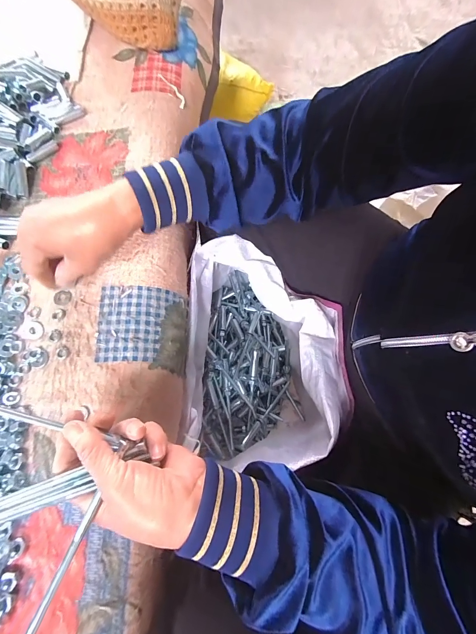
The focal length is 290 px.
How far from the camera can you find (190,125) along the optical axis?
0.42 metres

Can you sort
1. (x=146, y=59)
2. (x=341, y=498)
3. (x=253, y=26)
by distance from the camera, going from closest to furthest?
(x=341, y=498), (x=146, y=59), (x=253, y=26)

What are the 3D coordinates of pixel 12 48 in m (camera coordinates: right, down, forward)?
(-0.363, -0.434, 0.461)

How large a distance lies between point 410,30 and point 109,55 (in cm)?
183.8

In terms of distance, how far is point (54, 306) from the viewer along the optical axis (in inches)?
12.44

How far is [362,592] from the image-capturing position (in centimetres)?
20.2

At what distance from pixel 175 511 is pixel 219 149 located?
289mm

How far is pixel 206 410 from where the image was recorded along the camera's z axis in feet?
1.56

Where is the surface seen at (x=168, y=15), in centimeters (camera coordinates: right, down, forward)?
(-10.0, -43.2, 40.9)

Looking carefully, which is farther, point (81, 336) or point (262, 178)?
point (81, 336)

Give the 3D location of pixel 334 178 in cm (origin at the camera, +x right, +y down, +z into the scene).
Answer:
(8.9, -12.8, 26.4)

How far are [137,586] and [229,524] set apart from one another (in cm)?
12.0

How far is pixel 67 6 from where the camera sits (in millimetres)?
462

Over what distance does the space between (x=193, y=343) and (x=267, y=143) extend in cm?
23.8

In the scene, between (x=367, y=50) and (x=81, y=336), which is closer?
(x=81, y=336)

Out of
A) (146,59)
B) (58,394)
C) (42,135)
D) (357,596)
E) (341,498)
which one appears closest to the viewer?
(357,596)

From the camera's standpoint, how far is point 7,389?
292 mm

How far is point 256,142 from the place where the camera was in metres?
0.26

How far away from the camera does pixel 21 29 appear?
0.47m

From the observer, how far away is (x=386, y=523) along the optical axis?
0.23 metres

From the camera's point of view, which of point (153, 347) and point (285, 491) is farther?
point (153, 347)

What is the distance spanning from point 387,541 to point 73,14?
2.606 feet

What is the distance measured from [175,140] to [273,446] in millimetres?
419
